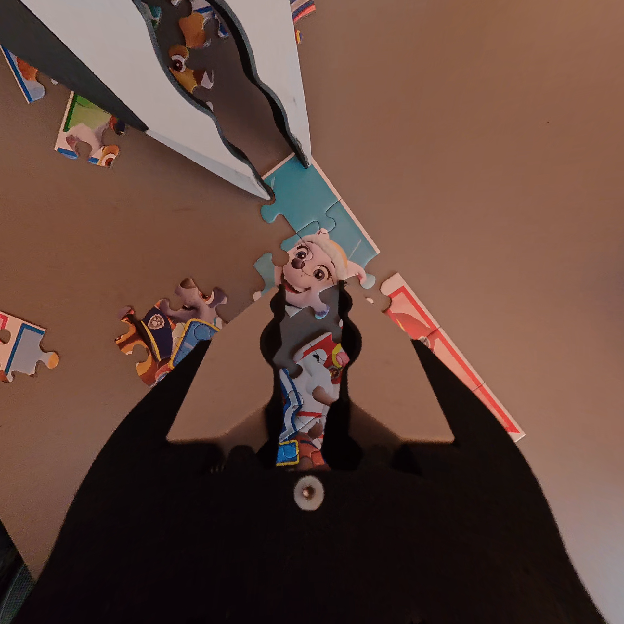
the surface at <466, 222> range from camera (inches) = 5.8
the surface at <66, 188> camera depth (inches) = 6.5
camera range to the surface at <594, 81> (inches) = 5.5
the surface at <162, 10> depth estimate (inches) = 6.1
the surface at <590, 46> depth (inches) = 5.5
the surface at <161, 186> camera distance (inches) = 6.4
